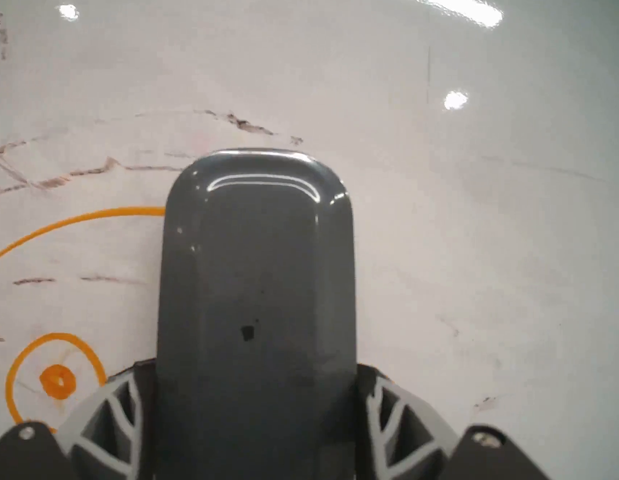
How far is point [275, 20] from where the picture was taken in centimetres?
14.6 centimeters
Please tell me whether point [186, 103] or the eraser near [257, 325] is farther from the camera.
point [186, 103]
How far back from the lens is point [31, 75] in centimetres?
12.0 centimeters
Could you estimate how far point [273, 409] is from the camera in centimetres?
9.6 centimeters
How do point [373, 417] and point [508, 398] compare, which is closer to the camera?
point [373, 417]
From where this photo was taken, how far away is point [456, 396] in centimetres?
13.7 centimeters
